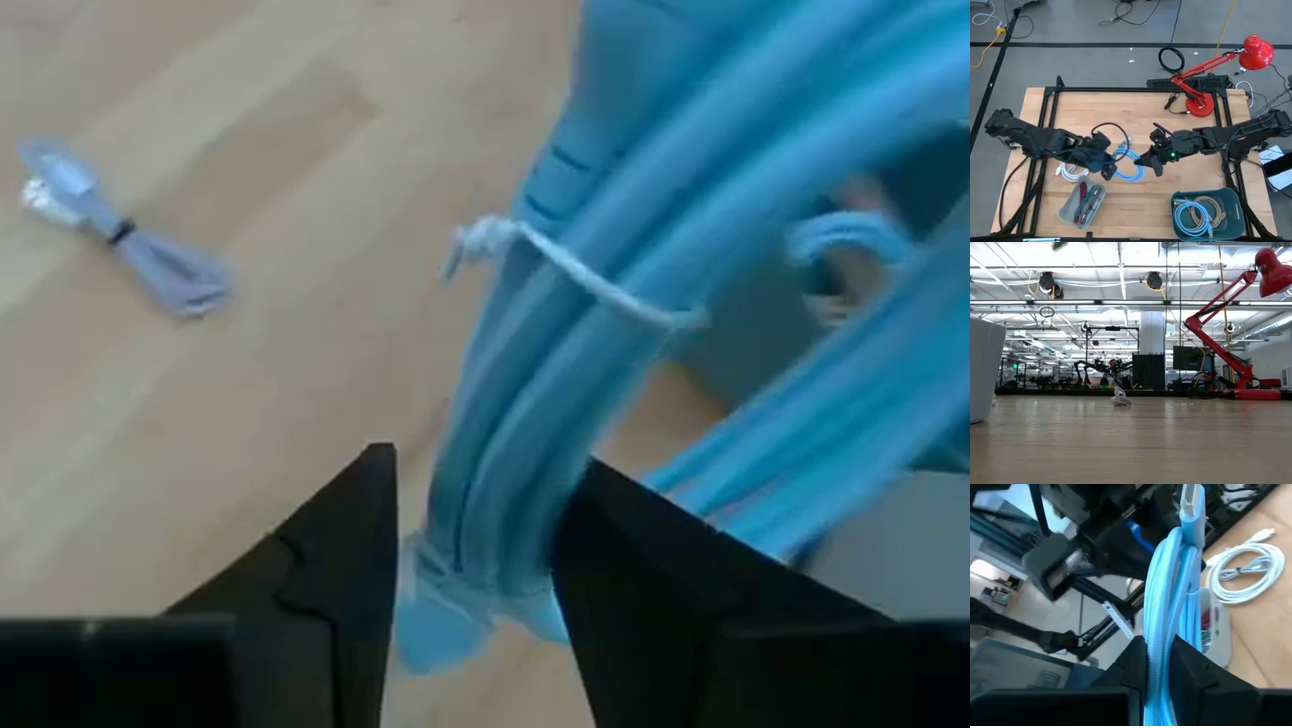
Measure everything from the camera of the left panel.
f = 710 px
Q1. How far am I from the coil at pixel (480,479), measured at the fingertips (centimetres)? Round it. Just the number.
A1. 2

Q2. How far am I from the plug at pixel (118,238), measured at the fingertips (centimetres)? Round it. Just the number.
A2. 28

